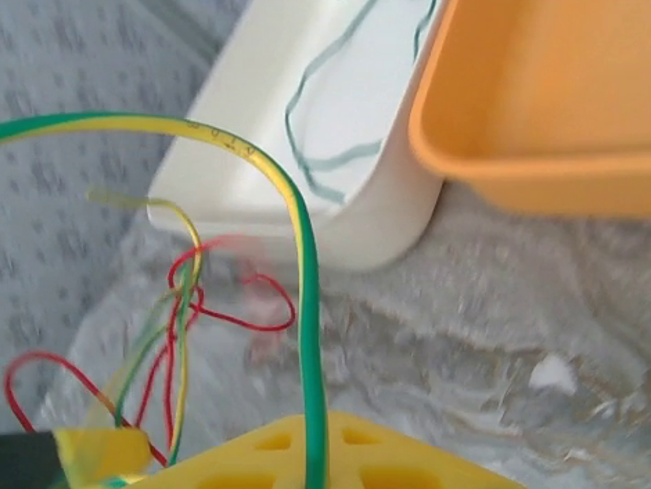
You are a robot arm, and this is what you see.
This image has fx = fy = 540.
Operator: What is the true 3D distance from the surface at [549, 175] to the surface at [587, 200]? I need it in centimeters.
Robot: approx. 3.3 cm
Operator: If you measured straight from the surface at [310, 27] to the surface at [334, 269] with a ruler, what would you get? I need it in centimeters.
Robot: approx. 30.9 cm
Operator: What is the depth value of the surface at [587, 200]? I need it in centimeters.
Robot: approx. 24.7 cm
